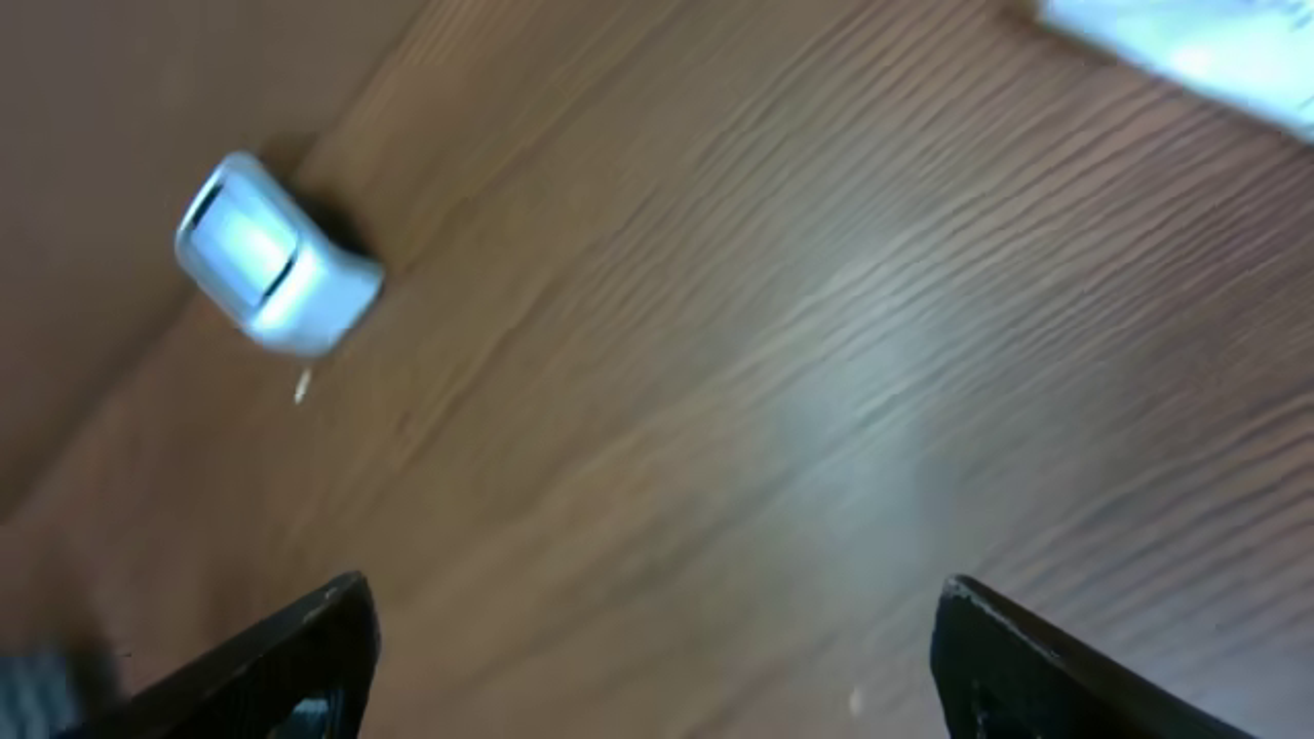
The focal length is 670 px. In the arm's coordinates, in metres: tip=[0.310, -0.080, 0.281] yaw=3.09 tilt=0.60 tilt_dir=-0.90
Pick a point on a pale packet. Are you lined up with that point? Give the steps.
Pale packet: at (1204, 42)
Spot straight below the gripper: (877, 434)
Error right in the picture ≈ 0.143 m
Error up in the picture ≈ 0.185 m
Picture right, in the arm's axes = (cos(yaw), sin(yaw)) = (cos(3.09), sin(3.09)) = (-0.999, 0.052)
Picture up, in the arm's axes = (-sin(yaw), cos(yaw)) = (-0.052, -0.999)
Move = error right × picture right + error up × picture up = 0.143 × (-0.999, 0.052) + 0.185 × (-0.052, -0.999) = (-0.152, -0.177) m
Goal = tip + move = (0.310, -0.080) + (-0.152, -0.177) = (0.158, -0.257) m
Length of the move = √((-0.152)² + (-0.177)²) = 0.233 m
Lined up (within 0.02 m)? 0.233 ≥ 0.02, so no
